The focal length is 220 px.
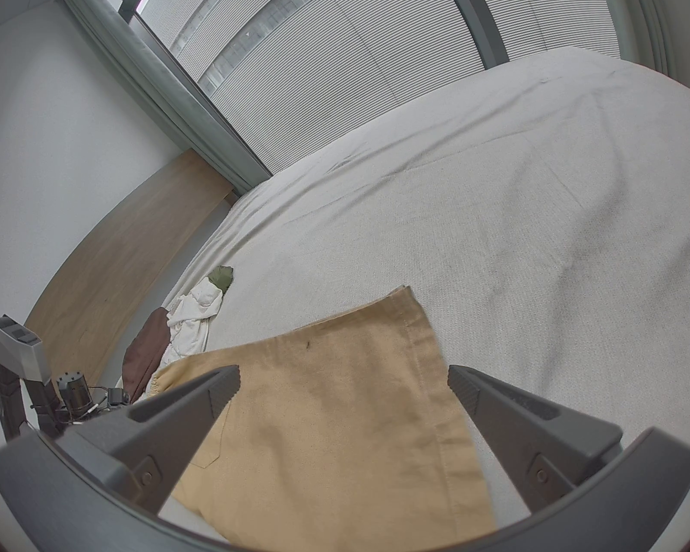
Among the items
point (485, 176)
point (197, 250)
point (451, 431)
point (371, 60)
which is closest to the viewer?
point (451, 431)

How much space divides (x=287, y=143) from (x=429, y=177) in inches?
42.71

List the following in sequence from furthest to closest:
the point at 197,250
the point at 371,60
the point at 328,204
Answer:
the point at 197,250 → the point at 371,60 → the point at 328,204

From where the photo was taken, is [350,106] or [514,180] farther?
[350,106]

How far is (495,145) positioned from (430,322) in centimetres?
30.8

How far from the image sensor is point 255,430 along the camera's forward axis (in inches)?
8.25

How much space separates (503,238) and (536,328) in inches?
3.87

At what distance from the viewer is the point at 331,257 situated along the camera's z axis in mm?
344

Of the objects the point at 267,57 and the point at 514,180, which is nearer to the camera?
the point at 514,180

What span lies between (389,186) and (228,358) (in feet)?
1.26

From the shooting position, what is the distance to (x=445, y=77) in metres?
0.72

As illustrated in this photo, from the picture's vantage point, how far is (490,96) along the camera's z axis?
0.39 m

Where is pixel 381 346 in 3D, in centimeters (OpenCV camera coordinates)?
(3.3, 6.4, 19.9)

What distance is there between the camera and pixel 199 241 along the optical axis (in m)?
1.10

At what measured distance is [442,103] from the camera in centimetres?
51.8

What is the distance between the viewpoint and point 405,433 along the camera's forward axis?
0.14 meters

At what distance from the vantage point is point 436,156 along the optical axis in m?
0.35

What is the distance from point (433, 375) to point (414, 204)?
0.23m

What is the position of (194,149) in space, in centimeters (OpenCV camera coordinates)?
(-91.1, -74.6, 105.7)

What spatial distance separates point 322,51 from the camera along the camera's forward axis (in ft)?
2.38

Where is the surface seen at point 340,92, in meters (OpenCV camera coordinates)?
(-0.021, -0.872, 0.867)

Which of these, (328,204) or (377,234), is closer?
(377,234)

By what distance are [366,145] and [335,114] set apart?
0.55 meters
